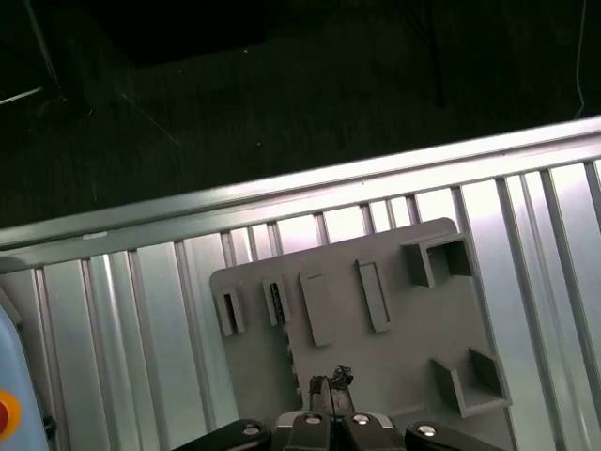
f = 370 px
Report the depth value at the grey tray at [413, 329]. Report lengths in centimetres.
Around 30.1 cm.
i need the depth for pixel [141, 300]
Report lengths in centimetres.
Pixel [141, 300] sits about 30.6 cm away.
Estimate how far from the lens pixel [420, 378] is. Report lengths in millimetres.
Depth: 299 mm.
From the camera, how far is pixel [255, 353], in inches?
It's 11.8 in away.
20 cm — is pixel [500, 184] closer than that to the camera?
No
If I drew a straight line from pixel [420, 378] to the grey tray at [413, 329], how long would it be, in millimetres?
39 mm
